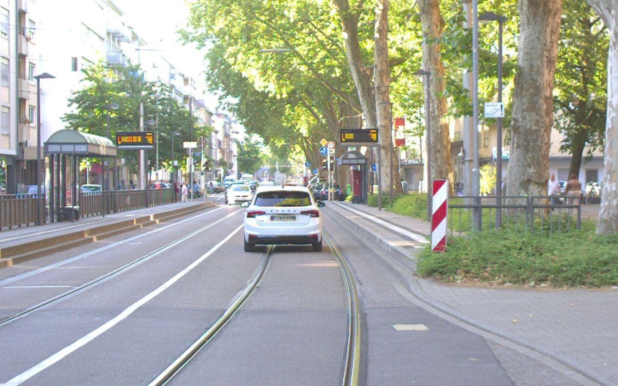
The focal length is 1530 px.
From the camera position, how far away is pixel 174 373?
40.8 ft

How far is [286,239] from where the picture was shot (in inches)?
1278

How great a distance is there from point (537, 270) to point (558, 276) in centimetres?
40

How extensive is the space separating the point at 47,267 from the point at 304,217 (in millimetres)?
7029

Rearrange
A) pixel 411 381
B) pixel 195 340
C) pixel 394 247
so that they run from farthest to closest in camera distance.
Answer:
pixel 394 247, pixel 195 340, pixel 411 381

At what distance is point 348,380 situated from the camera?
11632 millimetres

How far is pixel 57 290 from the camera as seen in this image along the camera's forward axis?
21.3m

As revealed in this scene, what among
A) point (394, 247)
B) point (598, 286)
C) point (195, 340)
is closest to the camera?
point (195, 340)

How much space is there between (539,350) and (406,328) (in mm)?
2220

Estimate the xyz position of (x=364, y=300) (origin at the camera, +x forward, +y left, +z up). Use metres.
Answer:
(19.87, -0.71, -1.38)

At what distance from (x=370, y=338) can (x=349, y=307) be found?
3722mm

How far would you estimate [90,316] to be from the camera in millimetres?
17357

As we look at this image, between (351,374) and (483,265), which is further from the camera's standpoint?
(483,265)

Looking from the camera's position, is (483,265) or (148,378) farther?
(483,265)

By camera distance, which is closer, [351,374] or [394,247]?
[351,374]

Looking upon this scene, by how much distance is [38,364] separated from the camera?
41.8 feet

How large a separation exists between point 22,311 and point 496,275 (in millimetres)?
6407

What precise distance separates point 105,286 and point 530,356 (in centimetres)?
992

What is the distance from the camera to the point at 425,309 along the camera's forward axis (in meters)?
18.0

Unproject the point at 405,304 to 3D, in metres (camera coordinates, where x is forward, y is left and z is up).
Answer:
(18.66, -1.17, -1.35)

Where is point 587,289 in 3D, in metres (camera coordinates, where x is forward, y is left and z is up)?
(19.60, -3.55, -1.23)

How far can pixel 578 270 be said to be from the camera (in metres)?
20.1

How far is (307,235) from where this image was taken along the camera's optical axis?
32.3m
